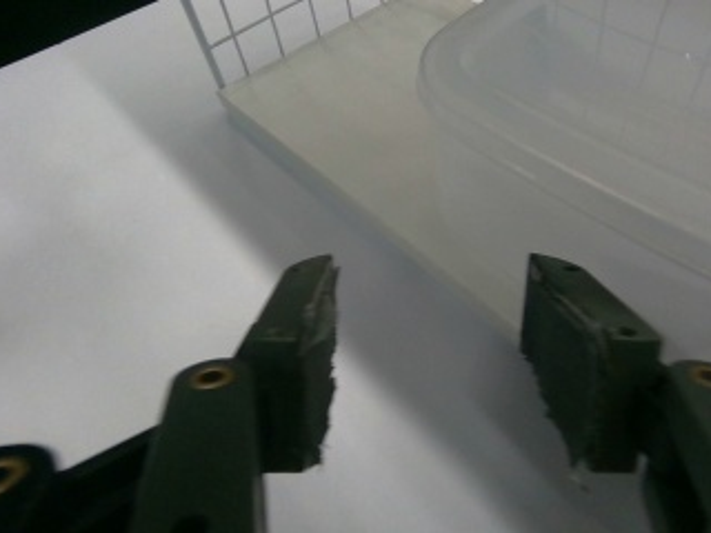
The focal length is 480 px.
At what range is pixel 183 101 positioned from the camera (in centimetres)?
29.2

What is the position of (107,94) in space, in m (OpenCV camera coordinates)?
(-0.153, -0.107, 0.309)

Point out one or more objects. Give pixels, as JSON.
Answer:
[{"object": "container", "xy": [656, 167]}]

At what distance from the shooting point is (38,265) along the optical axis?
9.06 inches

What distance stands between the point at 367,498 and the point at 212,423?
100 millimetres

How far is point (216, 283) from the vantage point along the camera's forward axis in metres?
0.206

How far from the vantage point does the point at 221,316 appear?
196mm

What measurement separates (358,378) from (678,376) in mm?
116

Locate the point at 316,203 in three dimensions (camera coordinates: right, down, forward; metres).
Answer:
(-0.017, -0.029, 0.224)

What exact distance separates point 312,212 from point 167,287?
0.227 feet

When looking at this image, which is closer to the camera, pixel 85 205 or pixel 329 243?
pixel 329 243

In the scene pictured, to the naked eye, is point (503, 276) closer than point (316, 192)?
Yes

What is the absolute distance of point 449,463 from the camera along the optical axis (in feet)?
0.485

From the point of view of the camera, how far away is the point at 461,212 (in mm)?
184

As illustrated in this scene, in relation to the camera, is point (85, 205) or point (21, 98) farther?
point (21, 98)

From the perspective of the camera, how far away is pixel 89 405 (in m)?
0.182

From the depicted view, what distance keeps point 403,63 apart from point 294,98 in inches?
2.39

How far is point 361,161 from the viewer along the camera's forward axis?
0.213 m
